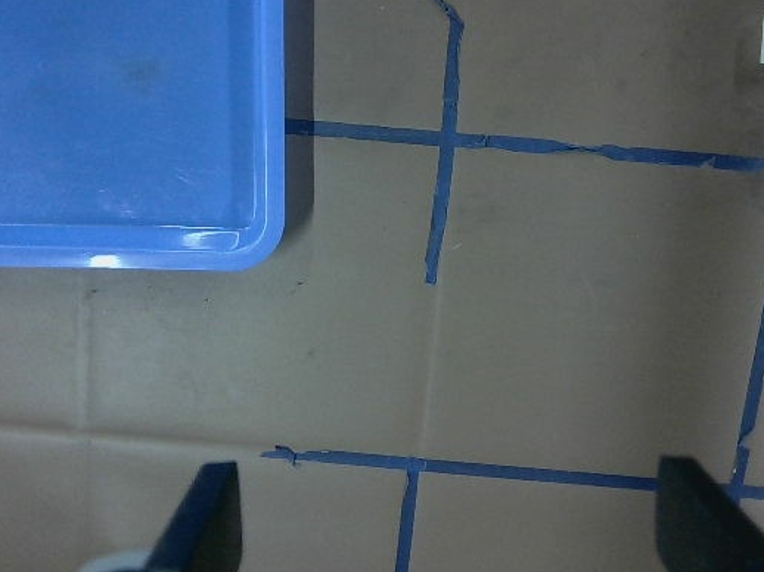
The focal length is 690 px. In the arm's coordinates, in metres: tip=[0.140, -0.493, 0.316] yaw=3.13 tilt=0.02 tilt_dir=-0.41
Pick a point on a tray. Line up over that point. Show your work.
Tray: pixel (278, 93)
Where the gripper would land: (419, 261)
Offset right in the image ≈ -0.087 m
Offset up in the image ≈ 0.115 m
Image right, in the arm's axes = (cos(yaw), sin(yaw)) = (cos(3.13), sin(3.13)) = (-1.000, 0.012)
Image up, in the arm's axes = (-sin(yaw), cos(yaw)) = (-0.012, -1.000)
Move = offset right * image right + offset up * image up = -0.087 * (-1.000, 0.012) + 0.115 * (-0.012, -1.000) = (0.086, -0.116) m
Goal = tip + move = (0.140, -0.493) + (0.086, -0.116) = (0.226, -0.609) m
Length of the move = sqrt(0.086^2 + (-0.116)^2) = 0.144 m
Lined up already (within 0.02 m)? 0.144 >= 0.02, so no
